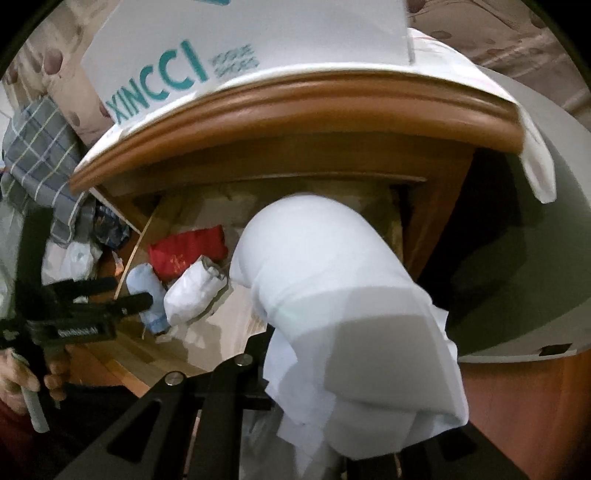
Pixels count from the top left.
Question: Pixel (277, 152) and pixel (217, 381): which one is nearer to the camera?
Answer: Pixel (217, 381) is nearer.

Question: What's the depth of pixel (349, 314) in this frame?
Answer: Roughly 0.060 metres.

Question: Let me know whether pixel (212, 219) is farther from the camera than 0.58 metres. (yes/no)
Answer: No

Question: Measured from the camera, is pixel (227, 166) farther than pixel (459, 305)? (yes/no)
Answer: No

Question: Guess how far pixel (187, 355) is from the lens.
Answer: The camera is 0.264 metres from pixel (187, 355).

